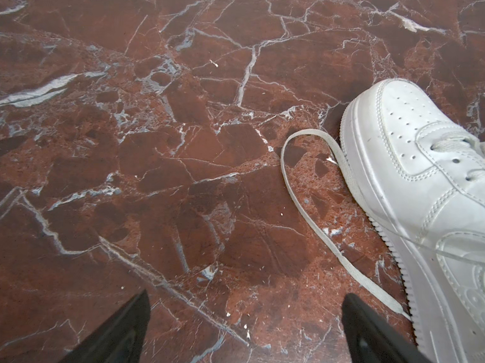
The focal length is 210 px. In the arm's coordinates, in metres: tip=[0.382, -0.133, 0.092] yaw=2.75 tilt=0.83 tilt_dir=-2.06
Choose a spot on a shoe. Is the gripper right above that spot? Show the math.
Shoe: at (460, 220)
Spot straight below the gripper: (230, 292)
Offset right in the picture ≈ 0.136 m
Offset up in the picture ≈ 0.041 m
Picture right, in the arm's axes = (cos(yaw), sin(yaw)) = (cos(2.75), sin(2.75)) = (-0.924, 0.382)
Picture up, in the arm's axes = (-sin(yaw), cos(yaw)) = (-0.382, -0.924)
Move = offset right × picture right + offset up × picture up = 0.136 × (-0.924, 0.382) + 0.041 × (-0.382, -0.924) = (-0.141, 0.014) m
New position = tip + move = (0.382, -0.133) + (-0.141, 0.014) = (0.241, -0.119) m
Length of the move = √((-0.141)² + 0.014²) = 0.142 m
Lined up (within 0.02 m)? 0.142 ≥ 0.02, so no
